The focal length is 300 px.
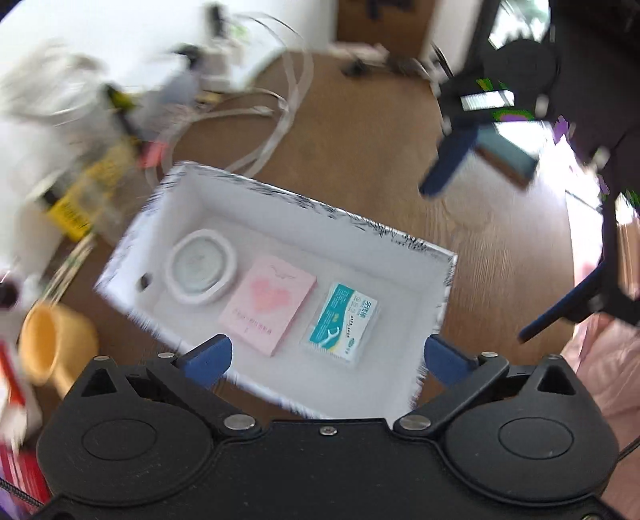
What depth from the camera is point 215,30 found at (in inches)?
16.89

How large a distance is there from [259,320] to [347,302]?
8.2cm

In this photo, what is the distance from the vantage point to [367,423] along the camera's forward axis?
0.203 ft

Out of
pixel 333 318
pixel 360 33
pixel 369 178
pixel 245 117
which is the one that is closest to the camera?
pixel 333 318

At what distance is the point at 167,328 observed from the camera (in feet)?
0.832

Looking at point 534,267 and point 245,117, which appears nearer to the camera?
point 534,267

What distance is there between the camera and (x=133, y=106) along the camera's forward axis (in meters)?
0.296

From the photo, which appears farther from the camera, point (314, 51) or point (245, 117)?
point (314, 51)

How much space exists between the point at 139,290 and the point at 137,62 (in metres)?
0.395

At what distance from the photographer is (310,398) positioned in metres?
0.240

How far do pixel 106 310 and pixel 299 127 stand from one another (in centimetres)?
34.9

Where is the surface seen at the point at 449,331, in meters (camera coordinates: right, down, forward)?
(0.115, 0.064, 0.265)

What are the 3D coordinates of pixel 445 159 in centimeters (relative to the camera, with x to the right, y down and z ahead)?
(6.5, -5.9, 15.1)

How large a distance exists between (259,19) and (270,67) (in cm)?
25.5

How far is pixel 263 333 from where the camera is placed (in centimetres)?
25.6

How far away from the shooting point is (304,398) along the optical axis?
24.0 cm

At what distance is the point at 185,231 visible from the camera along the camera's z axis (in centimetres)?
27.7

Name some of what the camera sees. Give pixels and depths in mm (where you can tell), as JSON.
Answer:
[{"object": "yellow-black bag", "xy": [80, 200], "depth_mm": 230}, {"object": "pink heart-printed pack", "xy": [266, 304], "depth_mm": 267}, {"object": "open white box", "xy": [319, 207]}, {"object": "white cable", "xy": [285, 123]}, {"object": "yellow mug", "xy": [52, 344]}, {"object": "teal-and-white floss-pick packet", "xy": [344, 324], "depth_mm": 268}]
